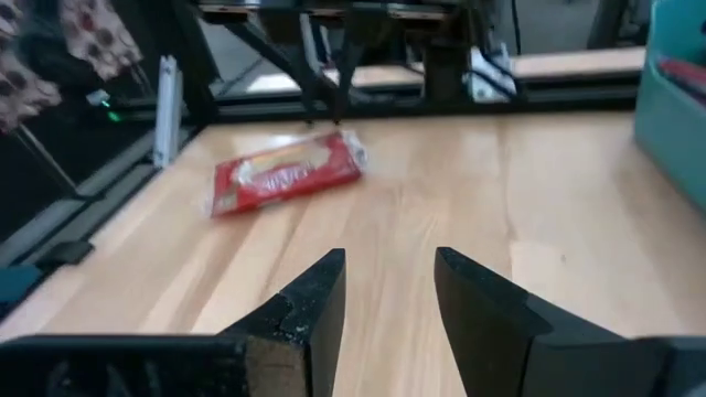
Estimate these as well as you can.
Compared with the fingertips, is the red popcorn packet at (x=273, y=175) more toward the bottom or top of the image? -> The red popcorn packet at (x=273, y=175) is nearer the top of the image than the fingertips.
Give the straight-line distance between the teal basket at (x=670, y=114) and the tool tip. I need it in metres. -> The gap is 0.319 m.
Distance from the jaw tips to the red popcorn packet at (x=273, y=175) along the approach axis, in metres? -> The red popcorn packet at (x=273, y=175): 0.276 m.
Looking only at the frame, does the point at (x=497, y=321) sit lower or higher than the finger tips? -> The point at (x=497, y=321) is lower in the frame.
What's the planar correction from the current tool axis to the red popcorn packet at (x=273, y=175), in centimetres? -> You'd move 10.0 cm left and 5.5 cm down.
